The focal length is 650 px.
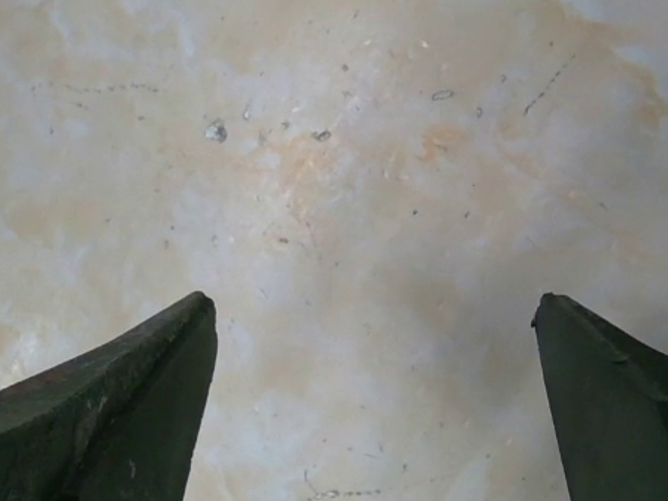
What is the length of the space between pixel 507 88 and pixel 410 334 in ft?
0.262

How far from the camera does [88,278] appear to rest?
265mm

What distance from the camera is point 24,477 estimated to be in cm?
7.5

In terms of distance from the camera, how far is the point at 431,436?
198mm

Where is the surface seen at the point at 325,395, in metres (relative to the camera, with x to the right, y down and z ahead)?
(-0.002, 0.047, 0.215)

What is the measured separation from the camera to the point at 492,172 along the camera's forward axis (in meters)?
0.185

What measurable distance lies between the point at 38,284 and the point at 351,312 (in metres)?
0.145

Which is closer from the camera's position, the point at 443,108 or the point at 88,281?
the point at 443,108

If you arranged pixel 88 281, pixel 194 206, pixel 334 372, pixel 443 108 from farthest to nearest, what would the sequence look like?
pixel 88 281 → pixel 194 206 → pixel 334 372 → pixel 443 108

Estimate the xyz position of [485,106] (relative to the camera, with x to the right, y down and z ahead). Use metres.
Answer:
(0.045, -0.043, 0.185)

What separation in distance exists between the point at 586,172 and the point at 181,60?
0.495ft

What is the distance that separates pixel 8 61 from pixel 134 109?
0.076 m

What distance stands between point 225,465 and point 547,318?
0.143 metres

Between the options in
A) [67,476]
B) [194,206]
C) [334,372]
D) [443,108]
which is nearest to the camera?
[67,476]

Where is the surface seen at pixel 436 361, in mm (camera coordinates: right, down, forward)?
(32, 34, 196)

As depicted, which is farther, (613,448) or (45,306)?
(45,306)

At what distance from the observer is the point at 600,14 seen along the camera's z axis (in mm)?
168

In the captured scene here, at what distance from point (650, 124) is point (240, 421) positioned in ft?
0.539

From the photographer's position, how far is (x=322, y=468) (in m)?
0.217

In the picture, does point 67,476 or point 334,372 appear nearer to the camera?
point 67,476

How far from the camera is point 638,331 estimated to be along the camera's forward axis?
168mm

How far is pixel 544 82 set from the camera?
17.7cm

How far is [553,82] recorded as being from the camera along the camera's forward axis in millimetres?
175
